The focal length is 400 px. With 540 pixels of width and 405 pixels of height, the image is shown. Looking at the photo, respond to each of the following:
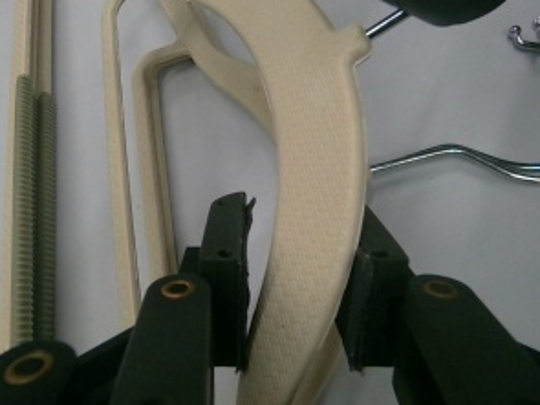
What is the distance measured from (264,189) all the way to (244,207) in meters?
0.06

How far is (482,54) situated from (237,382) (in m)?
0.13

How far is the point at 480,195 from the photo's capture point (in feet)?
0.41

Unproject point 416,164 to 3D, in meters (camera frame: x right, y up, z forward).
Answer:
(0.047, 0.012, 0.130)

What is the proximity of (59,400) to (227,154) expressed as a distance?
109 mm

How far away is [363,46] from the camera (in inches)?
3.18

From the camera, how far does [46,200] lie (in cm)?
15.0

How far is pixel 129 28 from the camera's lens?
17.9cm

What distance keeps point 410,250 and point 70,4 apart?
196 millimetres

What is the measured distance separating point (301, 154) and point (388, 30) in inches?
3.86

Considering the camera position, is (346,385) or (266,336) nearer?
(266,336)

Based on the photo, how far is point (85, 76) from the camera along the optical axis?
0.570ft

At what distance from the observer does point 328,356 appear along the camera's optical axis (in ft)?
0.36

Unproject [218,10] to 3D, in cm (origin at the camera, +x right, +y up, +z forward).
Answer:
(-1.3, 4.7, 9.6)

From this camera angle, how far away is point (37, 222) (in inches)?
5.79

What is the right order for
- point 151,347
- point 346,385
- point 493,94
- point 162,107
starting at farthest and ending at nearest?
1. point 162,107
2. point 493,94
3. point 346,385
4. point 151,347

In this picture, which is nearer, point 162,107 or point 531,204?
point 531,204

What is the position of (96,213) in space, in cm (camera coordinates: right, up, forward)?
(-6.6, -0.4, 14.7)

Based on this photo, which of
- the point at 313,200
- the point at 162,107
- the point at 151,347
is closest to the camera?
the point at 151,347

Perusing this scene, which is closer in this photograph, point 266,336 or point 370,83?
point 266,336

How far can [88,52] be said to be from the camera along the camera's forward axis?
0.587 feet

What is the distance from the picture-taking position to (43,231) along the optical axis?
0.14 meters

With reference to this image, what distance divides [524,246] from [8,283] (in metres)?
0.17
